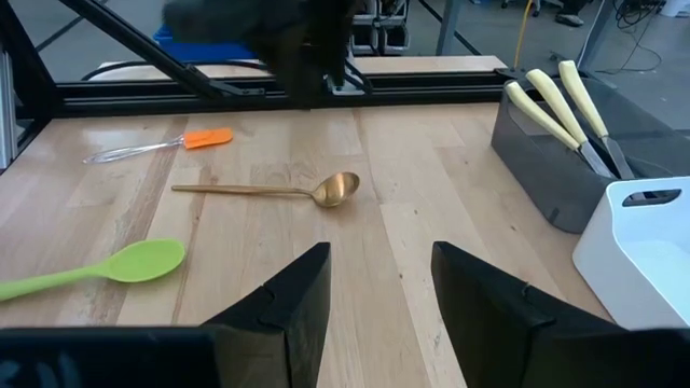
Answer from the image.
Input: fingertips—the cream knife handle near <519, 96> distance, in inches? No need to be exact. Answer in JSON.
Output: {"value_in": 15}
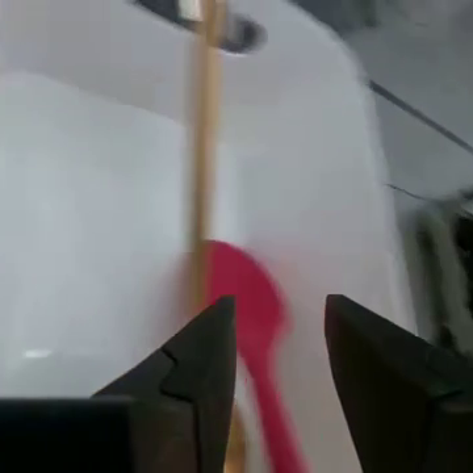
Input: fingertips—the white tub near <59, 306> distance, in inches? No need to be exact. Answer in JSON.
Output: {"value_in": 3}
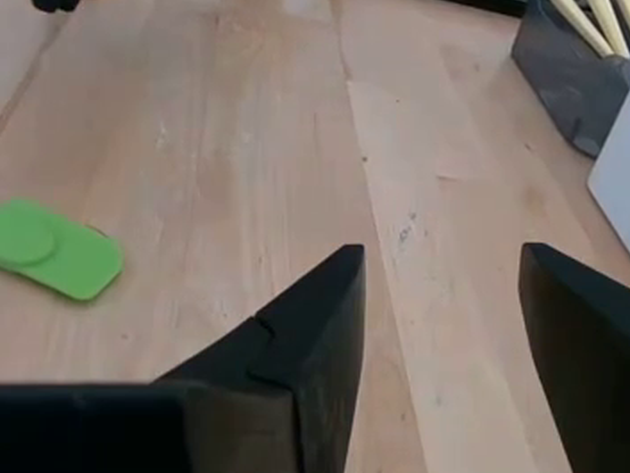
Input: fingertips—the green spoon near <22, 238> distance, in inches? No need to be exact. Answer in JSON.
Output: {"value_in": 8}
